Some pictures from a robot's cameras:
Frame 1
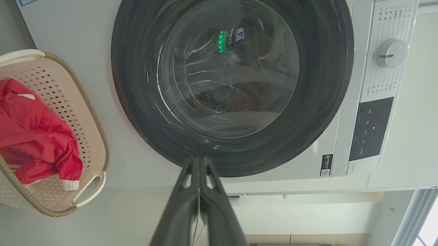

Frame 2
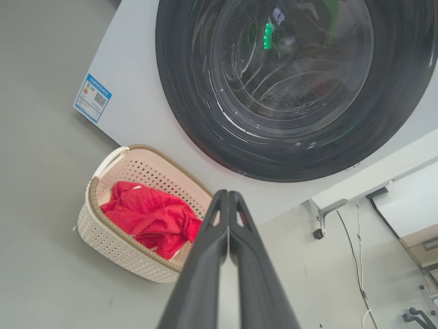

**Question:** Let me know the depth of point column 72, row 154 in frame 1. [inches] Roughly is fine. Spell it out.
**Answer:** fourteen inches

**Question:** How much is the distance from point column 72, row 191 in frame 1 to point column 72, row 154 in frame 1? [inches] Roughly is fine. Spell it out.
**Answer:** three inches

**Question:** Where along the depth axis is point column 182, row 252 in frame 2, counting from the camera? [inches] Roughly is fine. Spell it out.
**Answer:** twenty inches

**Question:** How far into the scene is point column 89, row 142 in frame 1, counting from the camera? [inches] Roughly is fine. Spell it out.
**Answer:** sixteen inches

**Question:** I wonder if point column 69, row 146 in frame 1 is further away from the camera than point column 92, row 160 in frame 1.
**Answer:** no

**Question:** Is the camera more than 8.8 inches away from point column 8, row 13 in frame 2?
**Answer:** yes

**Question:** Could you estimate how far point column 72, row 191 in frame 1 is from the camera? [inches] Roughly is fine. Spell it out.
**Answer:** fourteen inches

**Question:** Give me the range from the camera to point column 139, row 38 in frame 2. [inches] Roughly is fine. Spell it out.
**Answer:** sixteen inches

